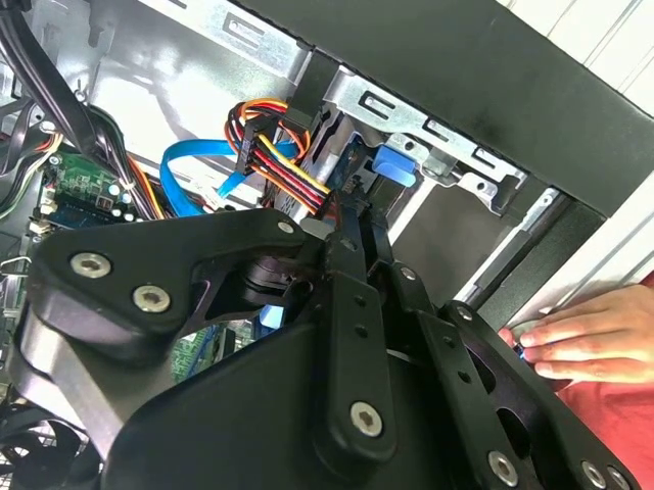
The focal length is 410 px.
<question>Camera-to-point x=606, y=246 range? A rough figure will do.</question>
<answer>39 centimetres.</answer>
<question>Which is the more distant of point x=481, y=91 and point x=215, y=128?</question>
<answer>Point x=215, y=128.</answer>
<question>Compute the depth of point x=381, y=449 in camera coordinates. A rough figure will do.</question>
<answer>6 centimetres.</answer>
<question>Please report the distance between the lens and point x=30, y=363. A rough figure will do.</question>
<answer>8 centimetres.</answer>
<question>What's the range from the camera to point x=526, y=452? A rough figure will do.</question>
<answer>9 centimetres.</answer>
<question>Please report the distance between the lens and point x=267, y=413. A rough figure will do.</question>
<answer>7 centimetres.</answer>
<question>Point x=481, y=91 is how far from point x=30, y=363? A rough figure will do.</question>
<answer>14 centimetres.</answer>
